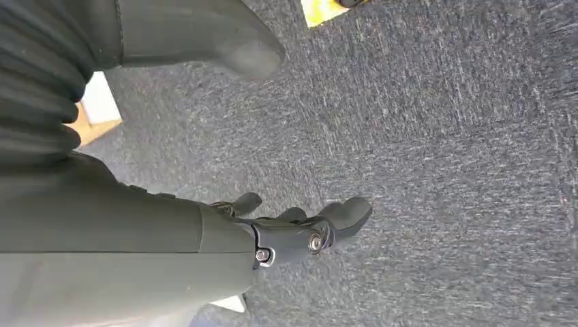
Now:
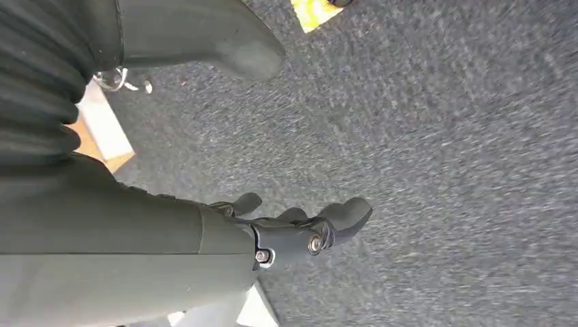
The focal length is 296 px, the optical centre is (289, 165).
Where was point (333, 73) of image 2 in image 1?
[330, 73]
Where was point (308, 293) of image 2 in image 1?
[278, 282]
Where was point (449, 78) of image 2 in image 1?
[440, 96]
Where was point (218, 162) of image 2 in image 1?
[205, 142]
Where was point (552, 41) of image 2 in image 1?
[541, 76]
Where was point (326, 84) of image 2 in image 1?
[321, 82]
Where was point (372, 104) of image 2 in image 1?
[363, 109]
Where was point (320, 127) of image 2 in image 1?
[310, 124]
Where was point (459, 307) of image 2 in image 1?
[417, 313]
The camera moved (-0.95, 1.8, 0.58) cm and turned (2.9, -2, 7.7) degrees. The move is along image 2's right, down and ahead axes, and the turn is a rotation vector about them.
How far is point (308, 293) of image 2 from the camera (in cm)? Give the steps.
Match in image 1: (278, 282)
Lens distortion: small
Corrected for the turn = (278, 282) rotated by (-2.9, 2, -7.7) degrees = (305, 299)
Disparity in y = 299 - 293 = 6 px, too small to triangulate
Estimated depth: about 86.1 cm
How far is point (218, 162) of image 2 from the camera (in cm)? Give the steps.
Match in image 1: (205, 142)
Lens distortion: small
Corrected for the turn = (205, 142) rotated by (-2.9, 2, -7.7) degrees = (215, 168)
Disparity in y = 168 - 162 = 6 px, too small to triangulate
Estimated depth: about 88.3 cm
